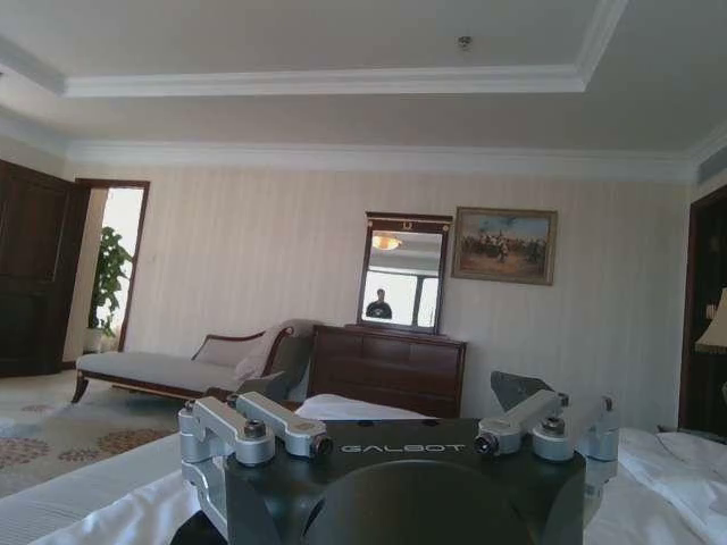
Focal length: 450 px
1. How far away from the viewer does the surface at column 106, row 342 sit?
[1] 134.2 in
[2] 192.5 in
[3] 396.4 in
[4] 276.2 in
[2] 192.5 in
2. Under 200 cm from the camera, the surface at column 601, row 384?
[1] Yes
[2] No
[2] No
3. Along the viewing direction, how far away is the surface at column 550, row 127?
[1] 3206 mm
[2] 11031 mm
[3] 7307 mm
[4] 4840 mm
[1] 3206 mm
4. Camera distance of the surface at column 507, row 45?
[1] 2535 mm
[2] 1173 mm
[1] 2535 mm
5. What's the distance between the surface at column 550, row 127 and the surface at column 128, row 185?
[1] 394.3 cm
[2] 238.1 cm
[1] 394.3 cm
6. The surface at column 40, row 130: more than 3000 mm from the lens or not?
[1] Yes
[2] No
[1] Yes
